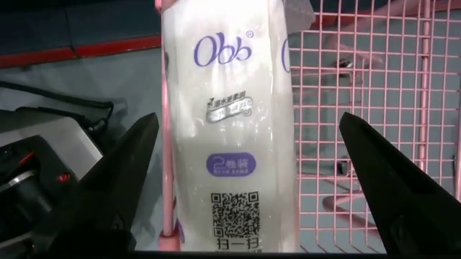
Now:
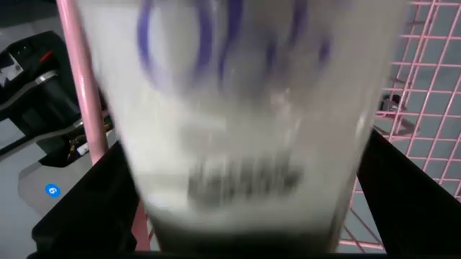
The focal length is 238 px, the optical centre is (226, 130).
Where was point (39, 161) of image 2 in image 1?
out of view
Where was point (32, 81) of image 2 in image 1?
[5, 183]
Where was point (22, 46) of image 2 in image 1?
[4, 150]
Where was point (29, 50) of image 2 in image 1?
[10, 153]
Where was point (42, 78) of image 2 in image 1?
[16, 180]
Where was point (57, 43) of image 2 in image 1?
[41, 145]
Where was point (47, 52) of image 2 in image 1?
[28, 154]
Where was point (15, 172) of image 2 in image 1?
out of view
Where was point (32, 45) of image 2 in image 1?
[14, 149]
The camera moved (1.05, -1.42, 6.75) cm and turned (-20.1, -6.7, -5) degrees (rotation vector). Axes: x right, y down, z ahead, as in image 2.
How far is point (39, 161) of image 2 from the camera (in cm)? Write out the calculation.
In image 1: out of view, so can't triangulate
Depth ≈ 75.4 cm
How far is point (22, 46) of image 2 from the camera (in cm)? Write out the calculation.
In image 1: (4, 150)
Lens distortion: small
With the camera's turn undone = (4, 150) rotated by (20.1, 6.7, 5) degrees = (46, 49)
Shift in x = 46 - 22 = 24 px
Pixels from centre = 46 - 226 = -180 px
Depth = (focal length · move right - pixels from centre · move ahead) / shift = (238 · 1.05 - (-180) · 6.75) / 24 = (249.9 - (-1215)) / 24 = 1464.9 / 24 = 61.0 cm
